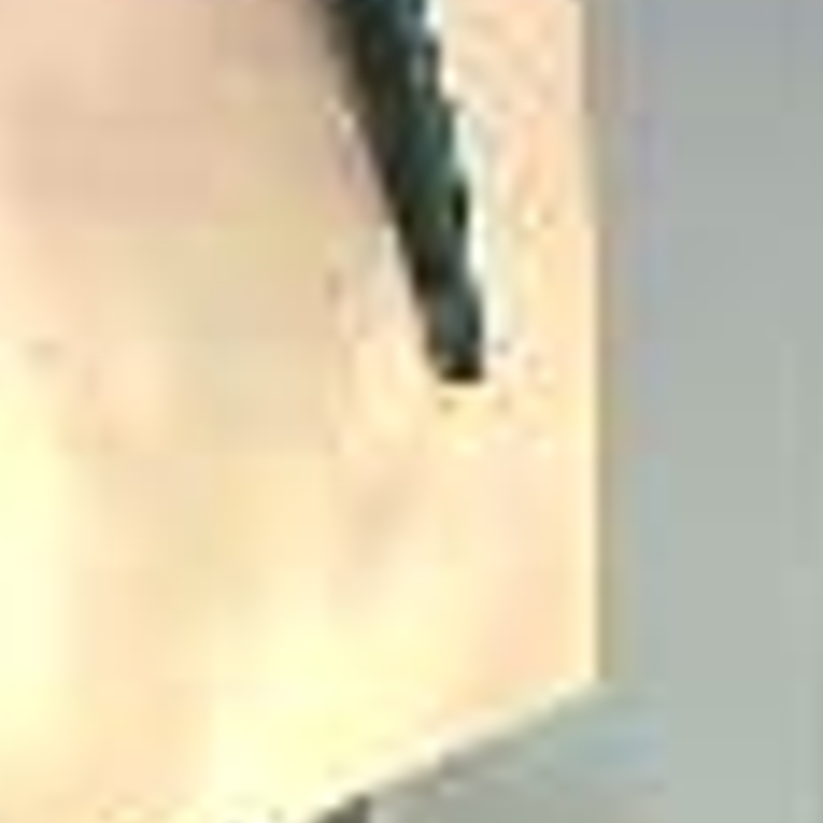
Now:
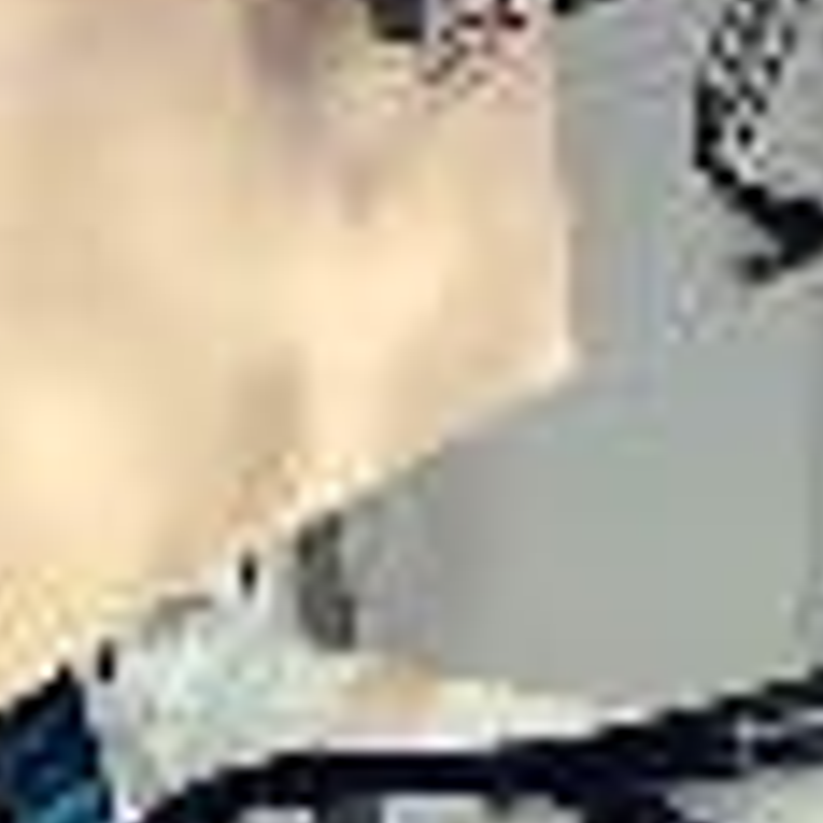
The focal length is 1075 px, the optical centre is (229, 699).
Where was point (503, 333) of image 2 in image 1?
[527, 657]
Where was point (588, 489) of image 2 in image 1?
[603, 798]
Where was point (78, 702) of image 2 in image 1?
out of view
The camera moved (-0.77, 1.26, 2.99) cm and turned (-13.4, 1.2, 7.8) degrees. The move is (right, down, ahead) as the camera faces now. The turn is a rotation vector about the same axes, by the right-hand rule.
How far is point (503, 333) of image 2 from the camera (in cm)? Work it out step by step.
In image 1: (527, 657)
Lens distortion: too large to triangulate
Depth ~ 66.9 cm
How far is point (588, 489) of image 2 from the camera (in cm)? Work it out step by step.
In image 1: (603, 798)
Lens distortion: too large to triangulate
Depth ~ 128.4 cm
